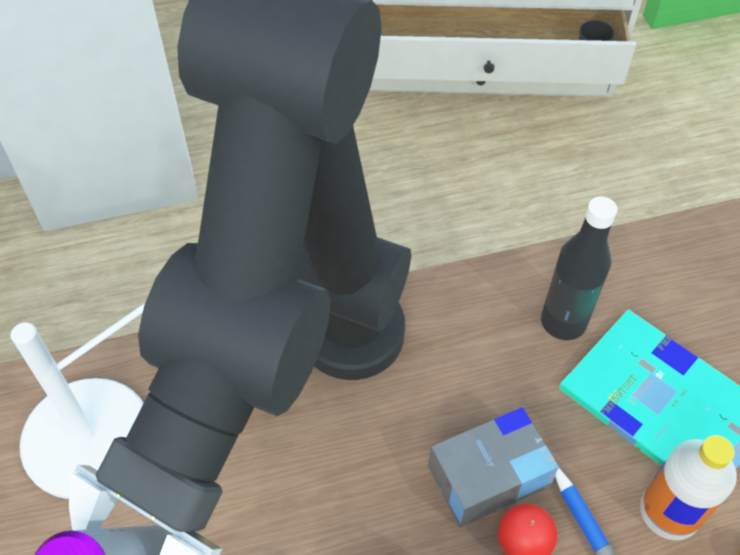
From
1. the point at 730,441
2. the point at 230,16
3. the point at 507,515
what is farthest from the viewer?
the point at 730,441

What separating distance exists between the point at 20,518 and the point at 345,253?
48.8 centimetres

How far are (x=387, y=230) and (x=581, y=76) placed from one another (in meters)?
0.610

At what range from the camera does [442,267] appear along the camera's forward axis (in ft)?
3.986

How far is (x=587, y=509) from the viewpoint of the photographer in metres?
1.010

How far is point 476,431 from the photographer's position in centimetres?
101.7

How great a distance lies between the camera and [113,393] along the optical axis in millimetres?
1092

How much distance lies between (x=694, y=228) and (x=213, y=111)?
1490 mm

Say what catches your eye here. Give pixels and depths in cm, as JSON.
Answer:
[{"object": "book", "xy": [655, 390], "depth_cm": 109.8}, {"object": "bottle", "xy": [689, 487], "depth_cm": 91.2}]

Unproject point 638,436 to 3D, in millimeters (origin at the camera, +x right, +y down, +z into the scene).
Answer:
(314, 186, 1064)

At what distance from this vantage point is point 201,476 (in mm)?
659

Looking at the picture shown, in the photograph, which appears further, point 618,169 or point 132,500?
point 618,169

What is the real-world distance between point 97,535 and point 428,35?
191.5cm

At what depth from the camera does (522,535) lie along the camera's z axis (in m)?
0.955

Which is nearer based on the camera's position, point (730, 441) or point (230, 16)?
point (230, 16)

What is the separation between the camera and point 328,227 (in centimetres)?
83.1

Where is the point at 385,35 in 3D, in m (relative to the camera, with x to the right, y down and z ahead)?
(0.040, -0.624, 2.342)

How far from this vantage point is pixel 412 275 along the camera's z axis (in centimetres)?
120.7
